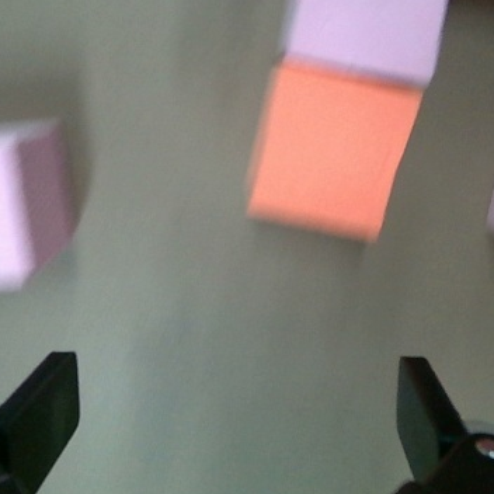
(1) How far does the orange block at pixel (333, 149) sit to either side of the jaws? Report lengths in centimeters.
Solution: It's 3.5 cm to the right.
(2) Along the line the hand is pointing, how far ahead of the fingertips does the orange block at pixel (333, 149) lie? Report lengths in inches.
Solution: 2.8 in from the fingertips.
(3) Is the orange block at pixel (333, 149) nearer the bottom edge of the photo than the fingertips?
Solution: No.
